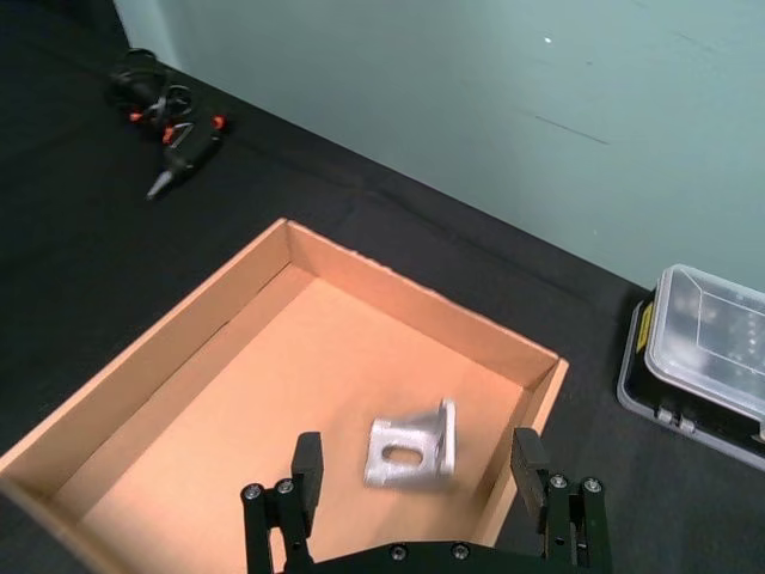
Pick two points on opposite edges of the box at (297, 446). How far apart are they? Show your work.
Real size ≈ 20.2 cm
Opposite edges: (116, 357), (493, 543)
Size in the image = √((493 − 116)² + (543 − 357)²) = 420 px
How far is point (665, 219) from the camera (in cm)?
57.9
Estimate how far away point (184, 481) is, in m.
0.24
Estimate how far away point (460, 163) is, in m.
0.70
